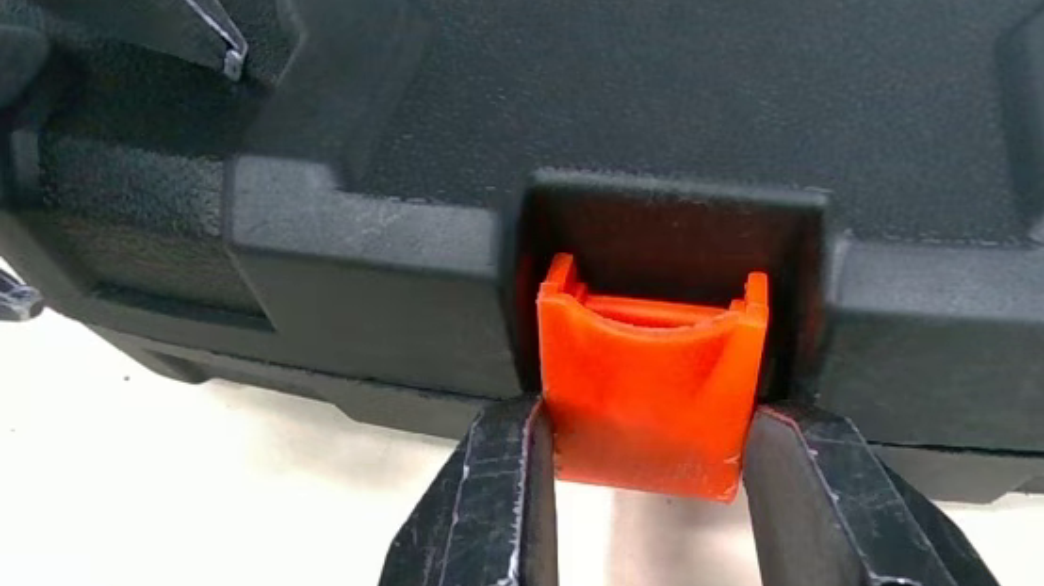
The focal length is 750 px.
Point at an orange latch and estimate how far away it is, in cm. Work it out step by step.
Location: (651, 379)
Opposite edges: (541, 367), (756, 388)
Span in the image = √((756 − 541)² + (388 − 367)²) = 216 px
Real span ≈ 2.9 cm
Depth = focal length × real span / span in the image = 750 × 2.9 / 216 = 10.1 cm
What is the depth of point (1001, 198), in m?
0.083
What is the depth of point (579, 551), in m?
0.136
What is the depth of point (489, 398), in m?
0.111
